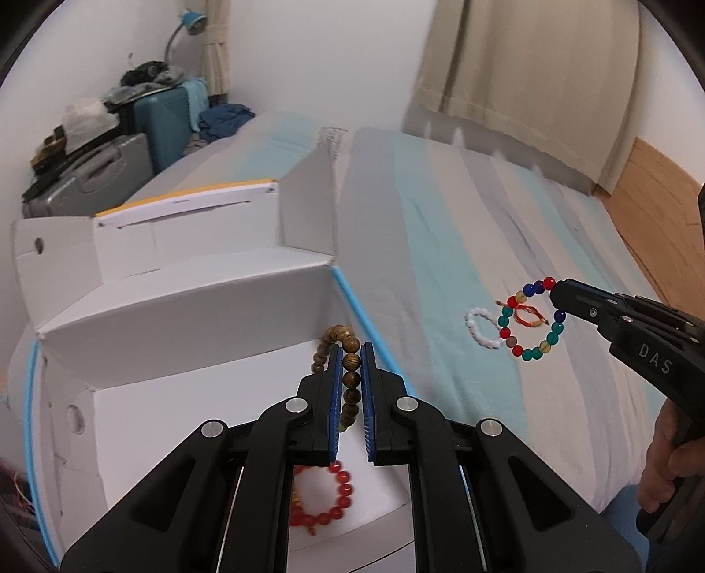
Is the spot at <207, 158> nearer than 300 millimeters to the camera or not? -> Nope
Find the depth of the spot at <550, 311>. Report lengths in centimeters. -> The depth is 42.8 centimeters.
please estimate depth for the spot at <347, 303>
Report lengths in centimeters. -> I'd estimate 23.4 centimeters.
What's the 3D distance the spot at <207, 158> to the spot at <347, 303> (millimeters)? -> approx 791 millimeters
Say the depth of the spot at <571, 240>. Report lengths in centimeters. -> Approximately 71.2 centimeters.
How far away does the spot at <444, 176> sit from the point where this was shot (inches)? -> Close to 31.9 inches.
